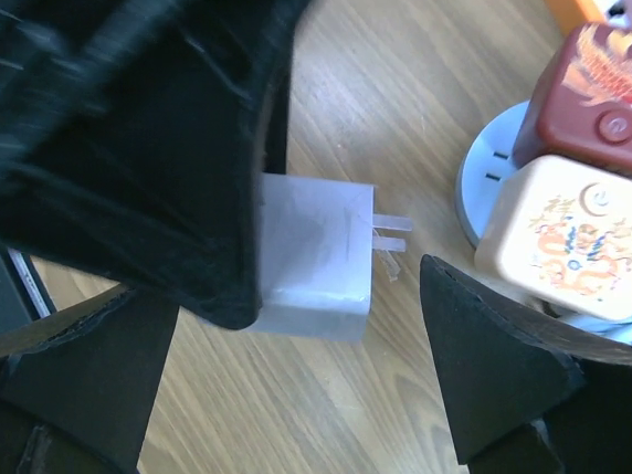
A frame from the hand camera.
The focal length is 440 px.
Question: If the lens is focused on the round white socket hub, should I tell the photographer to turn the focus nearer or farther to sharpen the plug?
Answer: nearer

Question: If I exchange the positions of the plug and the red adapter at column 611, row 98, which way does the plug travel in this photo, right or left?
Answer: right

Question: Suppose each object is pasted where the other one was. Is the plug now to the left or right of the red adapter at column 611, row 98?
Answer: right

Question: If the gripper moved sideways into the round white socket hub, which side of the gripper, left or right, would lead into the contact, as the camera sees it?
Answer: right

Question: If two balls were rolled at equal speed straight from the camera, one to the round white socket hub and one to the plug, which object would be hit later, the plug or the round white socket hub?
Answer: the round white socket hub

